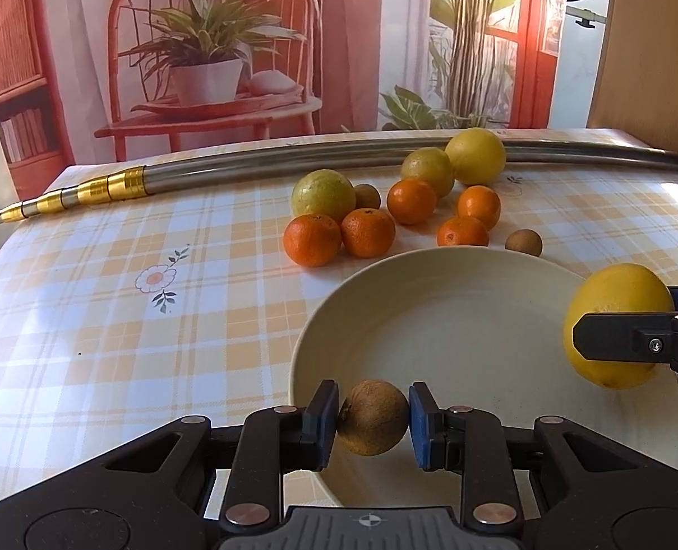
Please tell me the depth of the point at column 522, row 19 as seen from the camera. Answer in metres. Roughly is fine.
That's 0.67 metres.

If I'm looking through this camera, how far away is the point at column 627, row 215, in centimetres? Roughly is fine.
Roughly 34 centimetres.

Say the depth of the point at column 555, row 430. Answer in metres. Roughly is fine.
It's 0.08 metres away.

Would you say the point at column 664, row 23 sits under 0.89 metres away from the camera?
yes

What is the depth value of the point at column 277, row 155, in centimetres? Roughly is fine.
Close to 39 centimetres.

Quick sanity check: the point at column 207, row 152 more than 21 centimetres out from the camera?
yes

